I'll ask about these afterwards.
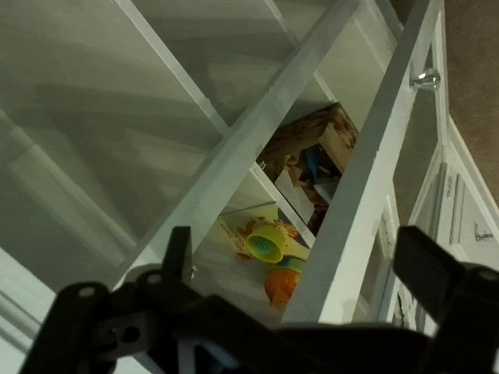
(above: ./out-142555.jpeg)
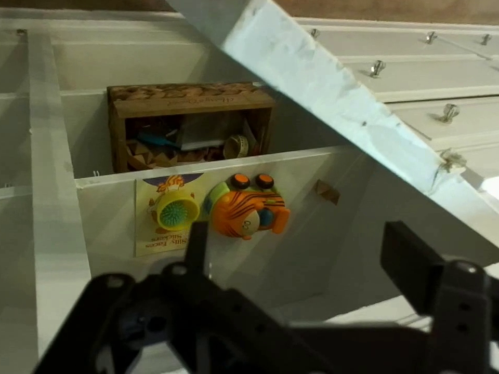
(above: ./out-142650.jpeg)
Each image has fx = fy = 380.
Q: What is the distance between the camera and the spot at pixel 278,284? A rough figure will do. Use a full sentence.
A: The camera sees the spot at pixel 278,284 at a depth of 77 cm.
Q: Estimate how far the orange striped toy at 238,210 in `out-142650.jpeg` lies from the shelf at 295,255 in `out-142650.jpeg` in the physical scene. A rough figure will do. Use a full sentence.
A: In the real scene, the shelf at 295,255 in `out-142650.jpeg` and the orange striped toy at 238,210 in `out-142650.jpeg` are separated by 25 cm, point to point.
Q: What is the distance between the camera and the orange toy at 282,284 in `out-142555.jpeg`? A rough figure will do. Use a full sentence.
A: The orange toy at 282,284 in `out-142555.jpeg` is at a depth of 56 cm.
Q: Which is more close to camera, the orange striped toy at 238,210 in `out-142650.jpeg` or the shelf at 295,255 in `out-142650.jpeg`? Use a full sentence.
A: The nearer to the camera, of the orange striped toy at 238,210 in `out-142650.jpeg` and the shelf at 295,255 in `out-142650.jpeg`, is the orange striped toy.
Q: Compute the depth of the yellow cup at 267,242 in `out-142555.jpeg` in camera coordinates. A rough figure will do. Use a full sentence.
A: The range from the camera to the yellow cup at 267,242 in `out-142555.jpeg` is 53 cm.
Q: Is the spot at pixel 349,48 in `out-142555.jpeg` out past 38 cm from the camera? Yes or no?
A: yes
